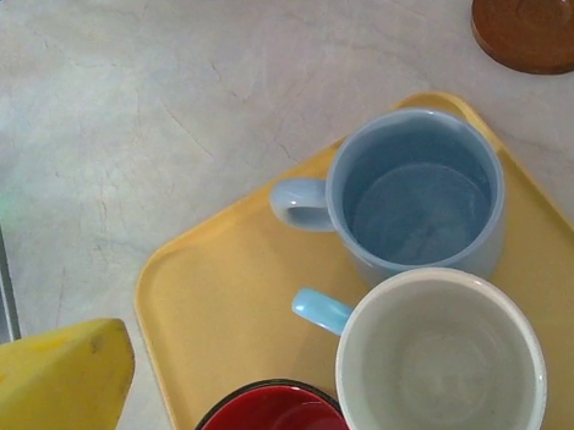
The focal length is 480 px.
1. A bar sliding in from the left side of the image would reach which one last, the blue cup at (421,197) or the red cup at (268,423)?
the blue cup
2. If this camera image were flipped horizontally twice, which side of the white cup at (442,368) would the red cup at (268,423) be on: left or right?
left
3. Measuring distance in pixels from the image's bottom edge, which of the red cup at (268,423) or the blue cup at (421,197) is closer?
the red cup
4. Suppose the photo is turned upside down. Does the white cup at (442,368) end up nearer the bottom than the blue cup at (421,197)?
no
